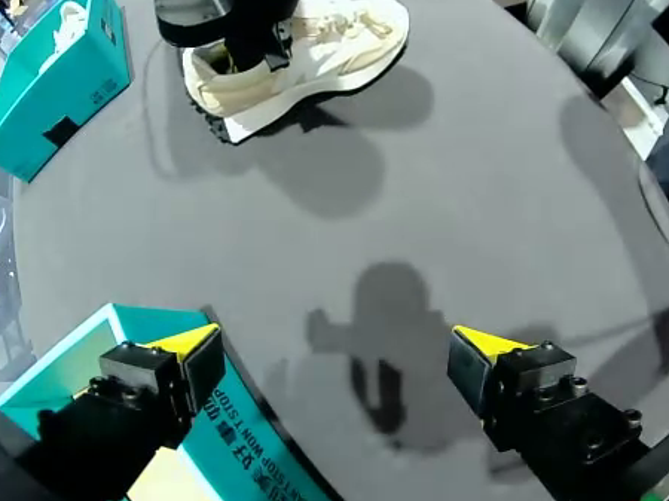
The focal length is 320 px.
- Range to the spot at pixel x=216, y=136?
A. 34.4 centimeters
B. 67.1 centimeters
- A
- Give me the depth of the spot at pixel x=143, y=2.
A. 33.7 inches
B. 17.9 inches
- B
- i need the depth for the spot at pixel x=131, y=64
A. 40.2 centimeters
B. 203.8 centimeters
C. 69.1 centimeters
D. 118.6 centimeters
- A
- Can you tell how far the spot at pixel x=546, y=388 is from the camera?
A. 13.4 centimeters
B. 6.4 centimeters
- B
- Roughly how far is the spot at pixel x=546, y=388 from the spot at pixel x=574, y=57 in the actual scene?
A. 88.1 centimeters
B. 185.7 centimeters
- A
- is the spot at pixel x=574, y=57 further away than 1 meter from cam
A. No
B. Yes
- A
